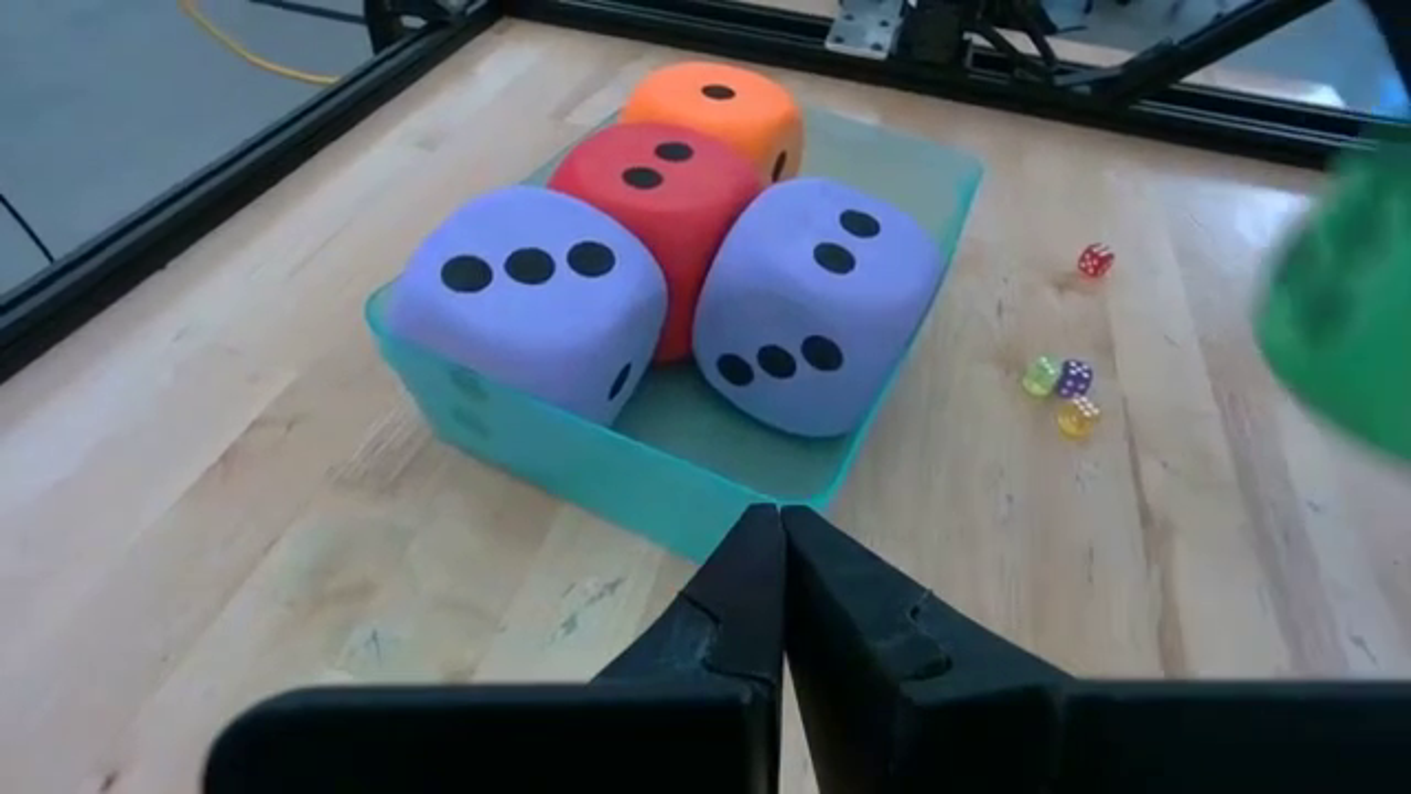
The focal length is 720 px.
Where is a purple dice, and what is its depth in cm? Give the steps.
Position in the image: (532, 285)
Endpoints: (427, 240), (654, 343)
Size in the image = √((654 - 427)² + (343 - 240)²) = 249 px
Physical size ≈ 8.8 cm
Depth = focal length · physical size / size in the image = 720 · 8.8 / 249 = 25.4 cm
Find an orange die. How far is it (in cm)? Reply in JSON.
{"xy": [713, 98], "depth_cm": 34.1}
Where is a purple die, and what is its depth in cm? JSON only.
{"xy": [1074, 378], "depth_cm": 34.4}
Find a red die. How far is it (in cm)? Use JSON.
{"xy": [658, 175], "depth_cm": 28.4}
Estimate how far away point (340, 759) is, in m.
0.04
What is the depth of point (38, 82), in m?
2.10
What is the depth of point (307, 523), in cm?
27.3
